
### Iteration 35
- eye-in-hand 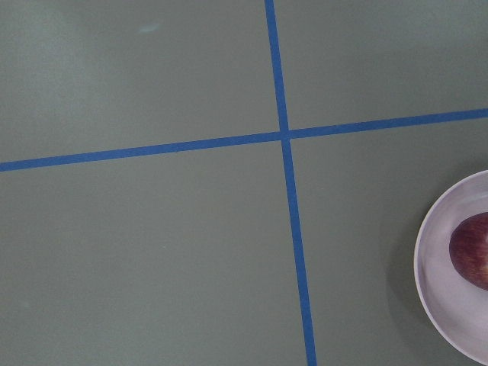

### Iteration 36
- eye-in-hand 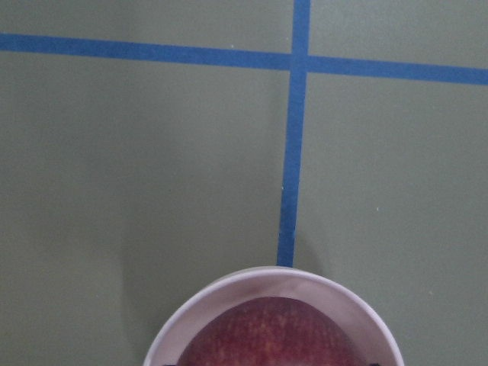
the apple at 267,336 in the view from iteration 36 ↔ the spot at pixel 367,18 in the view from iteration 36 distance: 18.1 cm
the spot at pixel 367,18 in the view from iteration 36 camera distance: 20.5 cm
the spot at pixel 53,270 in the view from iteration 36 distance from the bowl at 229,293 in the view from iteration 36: 10.7 cm
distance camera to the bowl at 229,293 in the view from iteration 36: 17.5 cm
